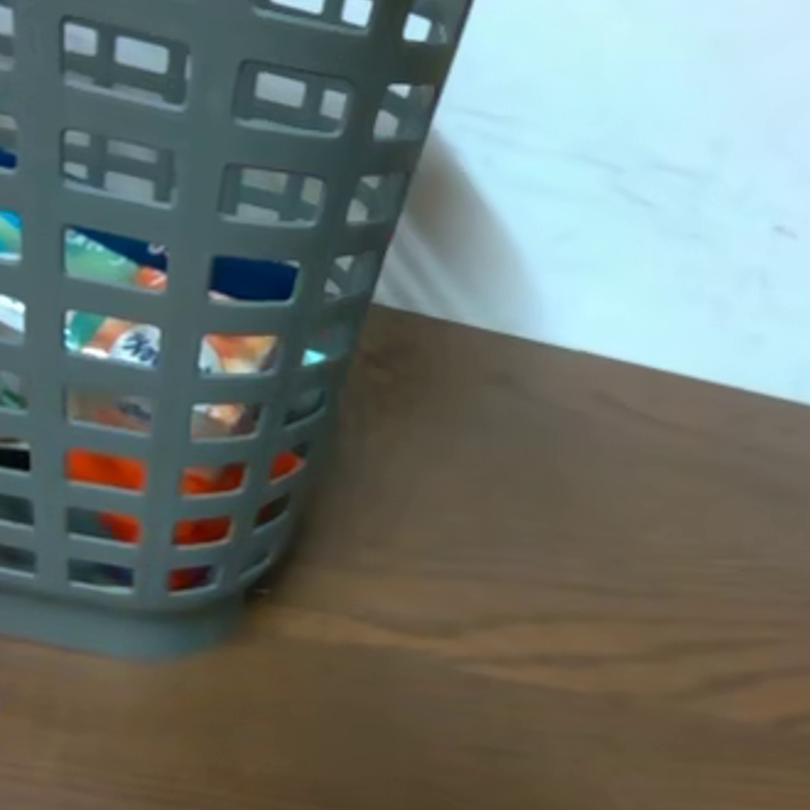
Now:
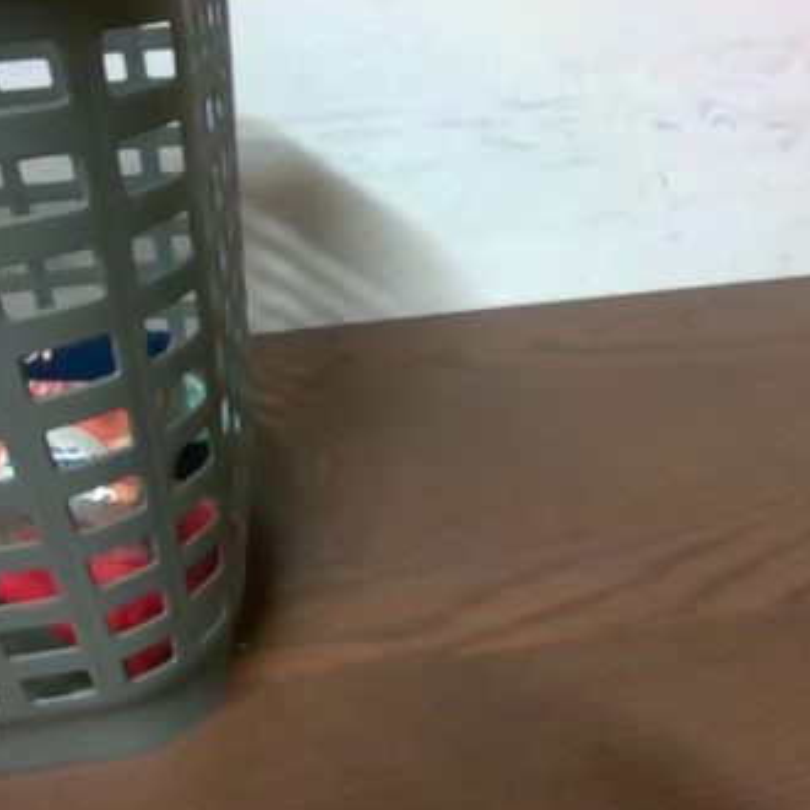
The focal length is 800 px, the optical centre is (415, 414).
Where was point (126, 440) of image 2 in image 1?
[261, 366]
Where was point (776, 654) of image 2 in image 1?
[762, 769]
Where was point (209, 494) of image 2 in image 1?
[308, 442]
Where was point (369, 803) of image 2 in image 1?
[349, 784]
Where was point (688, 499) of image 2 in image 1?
[709, 593]
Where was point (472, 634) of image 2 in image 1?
[479, 654]
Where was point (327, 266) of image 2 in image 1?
[422, 254]
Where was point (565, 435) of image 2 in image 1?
[605, 492]
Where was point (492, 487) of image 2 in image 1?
[525, 518]
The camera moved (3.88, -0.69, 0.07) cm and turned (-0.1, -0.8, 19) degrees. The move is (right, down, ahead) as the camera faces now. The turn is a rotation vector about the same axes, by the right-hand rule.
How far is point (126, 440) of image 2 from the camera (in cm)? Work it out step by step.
In image 1: (261, 366)
Lens distortion: small
Corrected for the turn = (261, 366) rotated by (0.1, 0.8, -19) degrees = (265, 416)
Disparity in x = 265 - 126 = 139 px
Pixels from centre = 265 - 415 = -150 px
Depth = (focal length * move right - pixels from centre * move ahead) / disparity = (800 * 3.88 - (-150) * 0.07) / 139 = (3104 - (-10.5)) / 139 = 3114.5 / 139 = 22.4 cm
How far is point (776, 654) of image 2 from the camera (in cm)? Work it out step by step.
In image 1: (762, 769)
Lens distortion: small
Corrected for the turn = (762, 769) rotated by (0.1, 0.8, -19) degrees = (872, 635)
Disparity in x = 872 - 776 = 96 px
Pixels from centre = 872 - 415 = 457 px
Depth = (focal length * move right - pixels from centre * move ahead) / disparity = (800 * 3.88 - 457 * 0.07) / 96 = (3104 - 31.99) / 96 = 3072.01 / 96 = 32.0 cm
